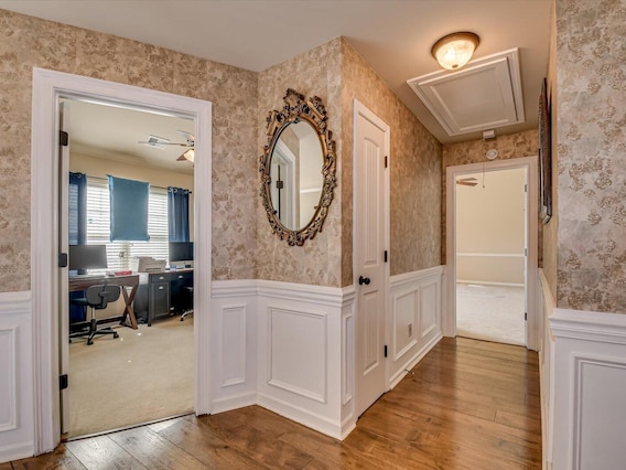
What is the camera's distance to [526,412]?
2.26 meters

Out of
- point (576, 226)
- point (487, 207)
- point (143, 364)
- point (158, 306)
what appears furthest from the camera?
point (487, 207)

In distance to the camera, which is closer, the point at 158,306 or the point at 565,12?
the point at 565,12

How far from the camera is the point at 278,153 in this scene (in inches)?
93.5

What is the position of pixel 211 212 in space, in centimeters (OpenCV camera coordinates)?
(-73, -16, 233)

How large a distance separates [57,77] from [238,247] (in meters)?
1.48

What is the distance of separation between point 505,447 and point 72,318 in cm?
532

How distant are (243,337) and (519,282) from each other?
7.95 metres

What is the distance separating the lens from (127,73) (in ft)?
6.99

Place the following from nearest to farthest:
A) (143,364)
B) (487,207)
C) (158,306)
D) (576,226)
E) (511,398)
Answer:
1. (576,226)
2. (511,398)
3. (143,364)
4. (158,306)
5. (487,207)

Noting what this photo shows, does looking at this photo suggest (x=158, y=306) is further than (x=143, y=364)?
Yes

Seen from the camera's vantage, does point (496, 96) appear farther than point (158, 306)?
No

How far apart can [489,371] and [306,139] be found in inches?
107

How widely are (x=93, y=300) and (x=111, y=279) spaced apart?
390mm

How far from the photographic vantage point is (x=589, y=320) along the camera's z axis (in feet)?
3.88

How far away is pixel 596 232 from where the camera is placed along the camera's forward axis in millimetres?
1186

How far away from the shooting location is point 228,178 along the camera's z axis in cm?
240

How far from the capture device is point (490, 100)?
2.76 meters

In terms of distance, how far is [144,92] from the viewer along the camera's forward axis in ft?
7.08

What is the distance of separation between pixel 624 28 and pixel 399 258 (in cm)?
205

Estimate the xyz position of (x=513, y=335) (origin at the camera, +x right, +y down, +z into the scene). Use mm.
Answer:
(2578, 1297, 3995)

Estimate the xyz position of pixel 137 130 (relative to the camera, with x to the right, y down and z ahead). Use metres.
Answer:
(-2.14, -1.27, 3.98)

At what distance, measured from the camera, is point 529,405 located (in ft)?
7.70
